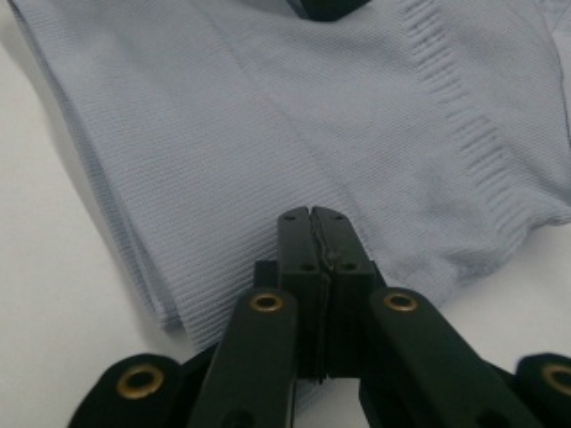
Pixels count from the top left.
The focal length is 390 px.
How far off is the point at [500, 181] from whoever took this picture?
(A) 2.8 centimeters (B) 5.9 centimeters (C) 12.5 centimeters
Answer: (C) 12.5 centimeters
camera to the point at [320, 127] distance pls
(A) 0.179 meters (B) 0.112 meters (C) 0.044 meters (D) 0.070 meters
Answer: (B) 0.112 meters
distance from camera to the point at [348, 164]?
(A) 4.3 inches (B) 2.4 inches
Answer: (A) 4.3 inches
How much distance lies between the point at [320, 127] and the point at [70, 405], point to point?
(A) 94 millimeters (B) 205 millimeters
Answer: (A) 94 millimeters
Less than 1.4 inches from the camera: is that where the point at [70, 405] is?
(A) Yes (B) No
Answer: (B) No
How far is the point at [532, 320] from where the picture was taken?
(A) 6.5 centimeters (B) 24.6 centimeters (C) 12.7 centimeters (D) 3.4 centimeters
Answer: (C) 12.7 centimeters
